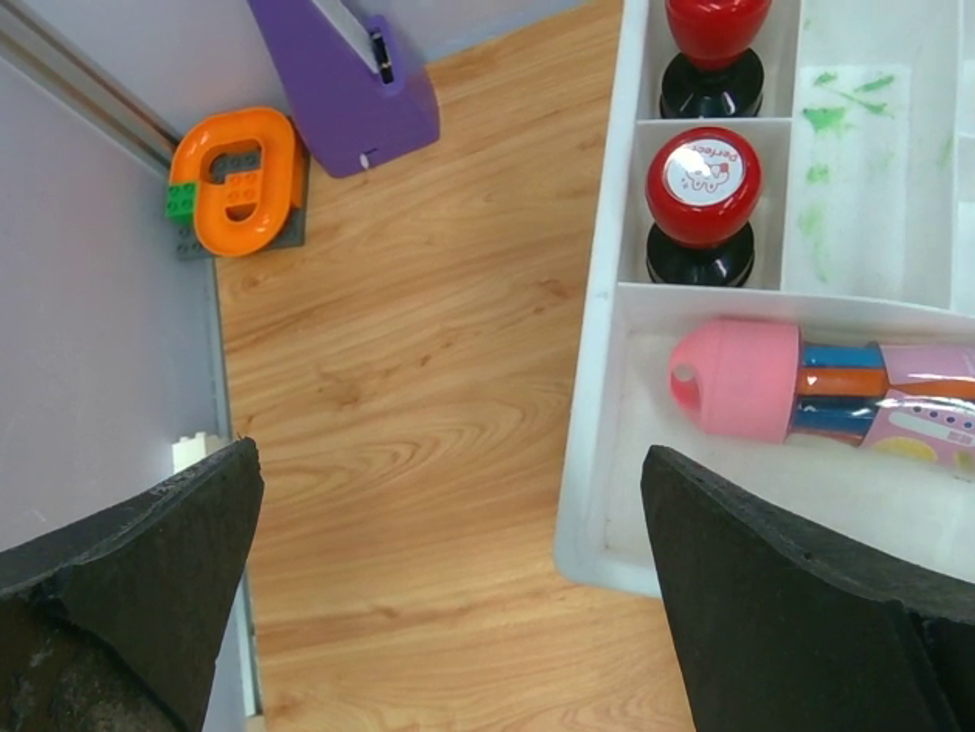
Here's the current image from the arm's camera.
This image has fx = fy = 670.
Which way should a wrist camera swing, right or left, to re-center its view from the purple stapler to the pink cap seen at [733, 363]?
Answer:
right
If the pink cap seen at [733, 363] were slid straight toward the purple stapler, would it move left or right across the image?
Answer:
left
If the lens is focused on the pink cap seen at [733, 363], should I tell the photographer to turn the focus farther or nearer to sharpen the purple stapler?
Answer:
farther
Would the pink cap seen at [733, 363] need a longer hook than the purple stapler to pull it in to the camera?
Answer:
no
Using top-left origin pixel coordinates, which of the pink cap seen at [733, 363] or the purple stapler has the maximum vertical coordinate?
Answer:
the pink cap
